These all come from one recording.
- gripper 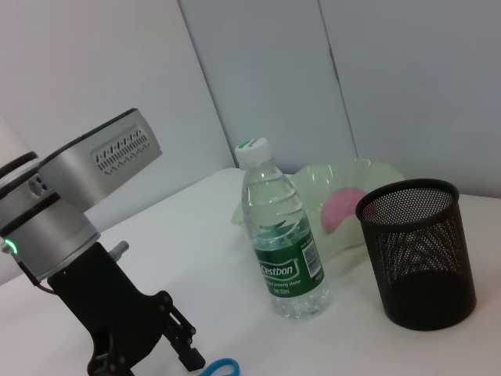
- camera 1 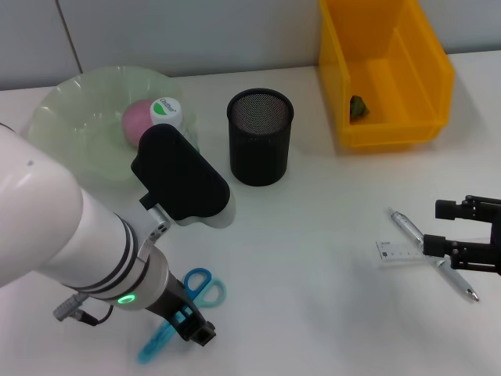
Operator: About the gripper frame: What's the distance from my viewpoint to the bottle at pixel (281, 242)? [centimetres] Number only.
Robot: 43.7
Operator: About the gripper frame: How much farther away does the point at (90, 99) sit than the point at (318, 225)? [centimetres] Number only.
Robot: 24.9
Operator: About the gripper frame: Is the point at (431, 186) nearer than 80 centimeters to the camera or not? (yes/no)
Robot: yes
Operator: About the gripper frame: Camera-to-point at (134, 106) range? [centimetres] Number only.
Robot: 91.7
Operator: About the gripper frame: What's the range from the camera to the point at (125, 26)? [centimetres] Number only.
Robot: 88.7
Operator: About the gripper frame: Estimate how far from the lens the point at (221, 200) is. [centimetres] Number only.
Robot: 85.6
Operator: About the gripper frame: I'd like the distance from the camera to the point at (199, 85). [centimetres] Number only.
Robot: 98.8
